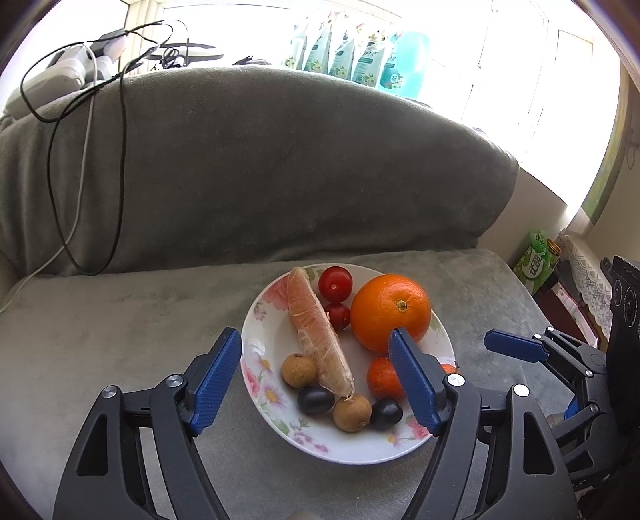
<question>Locate the grey sofa backrest and estimate the distance from the camera (millimeters).</question>
<answer>260,159, 205 mm</answer>
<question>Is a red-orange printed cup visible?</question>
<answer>No</answer>
<question>How far apart are the point at 399,226 and the peeled pomelo segment at 315,332 in real space, point to point, in millimeters?</question>
<answer>~211 mm</answer>
<question>Work out how far the point at 327,194 is from the camera's viewpoint. In millimeters, please.</question>
<answer>~255 mm</answer>
<question>Find the distance between the floral white plate at 260,320 and the camera. In millimeters, please.</question>
<answer>~182 mm</answer>
